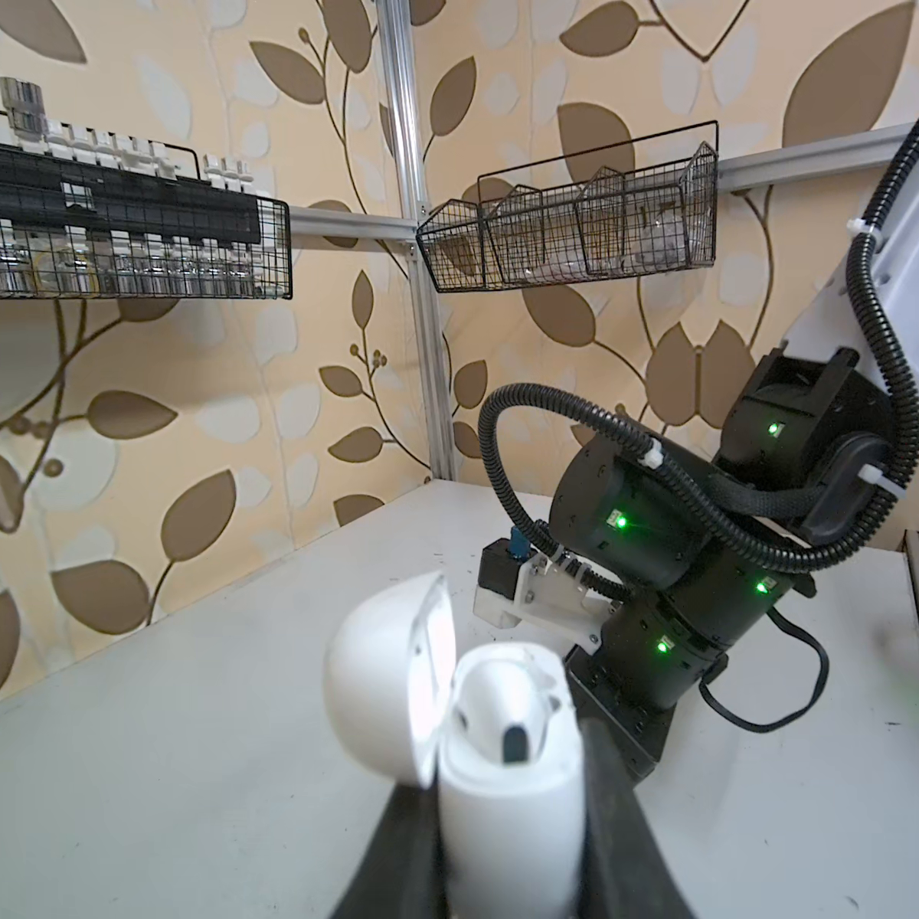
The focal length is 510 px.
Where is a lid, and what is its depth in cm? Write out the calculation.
Position in the image: (390, 649)
Edge pixels: (324, 664), (450, 683)
Span in the image = sqrt((450 - 324)**2 + (683 - 664)**2) = 127 px
Physical span ~ 2.0 cm
Depth = focal length * physical span / span in the image = 510 * 2.0 / 127 = 8.0 cm
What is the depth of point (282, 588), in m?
0.612
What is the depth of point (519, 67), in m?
0.729
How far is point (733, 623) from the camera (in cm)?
26.8
